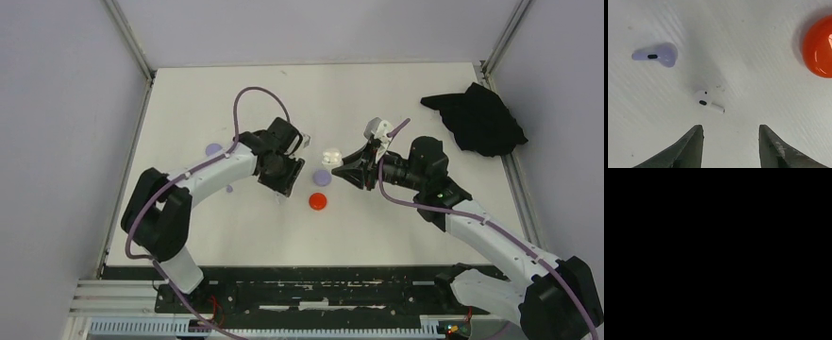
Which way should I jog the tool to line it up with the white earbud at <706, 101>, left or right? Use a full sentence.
In this image, the white earbud at <706, 101> sits on the gripper's left.
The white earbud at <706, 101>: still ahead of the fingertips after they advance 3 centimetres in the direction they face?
Yes
